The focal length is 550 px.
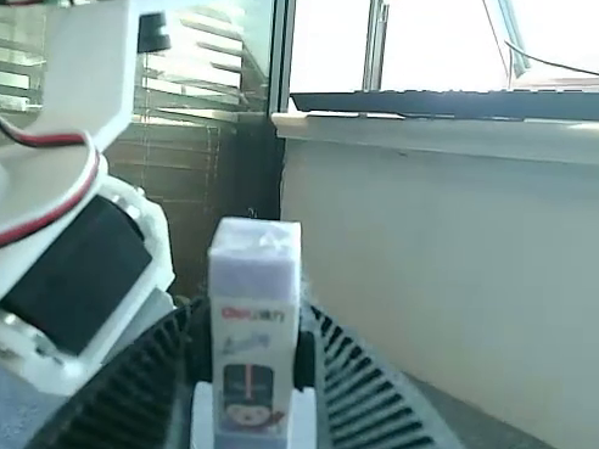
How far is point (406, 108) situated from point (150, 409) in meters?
0.472

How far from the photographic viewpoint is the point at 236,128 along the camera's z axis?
721mm

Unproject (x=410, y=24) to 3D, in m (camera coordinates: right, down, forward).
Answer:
(0.165, -0.297, 0.814)

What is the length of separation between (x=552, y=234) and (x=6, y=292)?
1.512 feet

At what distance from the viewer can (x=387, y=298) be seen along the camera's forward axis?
2.137 feet

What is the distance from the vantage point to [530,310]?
0.509 m

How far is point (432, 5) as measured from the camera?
829 millimetres

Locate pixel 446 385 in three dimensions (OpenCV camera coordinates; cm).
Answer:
(15.4, 16.9, 58.9)

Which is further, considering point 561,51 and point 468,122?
point 561,51

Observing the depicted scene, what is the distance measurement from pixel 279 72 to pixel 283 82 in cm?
1.4

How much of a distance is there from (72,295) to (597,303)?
0.445 m

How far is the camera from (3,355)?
12.5cm

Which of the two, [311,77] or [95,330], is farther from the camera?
[311,77]

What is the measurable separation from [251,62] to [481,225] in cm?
37.2

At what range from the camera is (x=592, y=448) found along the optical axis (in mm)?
469

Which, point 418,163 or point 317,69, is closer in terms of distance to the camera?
point 418,163

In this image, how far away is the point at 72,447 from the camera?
0.082 meters

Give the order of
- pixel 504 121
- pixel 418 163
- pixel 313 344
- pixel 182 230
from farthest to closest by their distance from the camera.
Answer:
1. pixel 182 230
2. pixel 418 163
3. pixel 504 121
4. pixel 313 344

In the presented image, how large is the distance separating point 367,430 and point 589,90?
386 millimetres

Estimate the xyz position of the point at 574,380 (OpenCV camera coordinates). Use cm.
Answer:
(23.4, 13.3, 48.1)

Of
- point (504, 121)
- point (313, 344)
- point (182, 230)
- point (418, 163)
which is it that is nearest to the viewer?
point (313, 344)

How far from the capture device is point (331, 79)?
0.773 m

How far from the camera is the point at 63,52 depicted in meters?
0.155
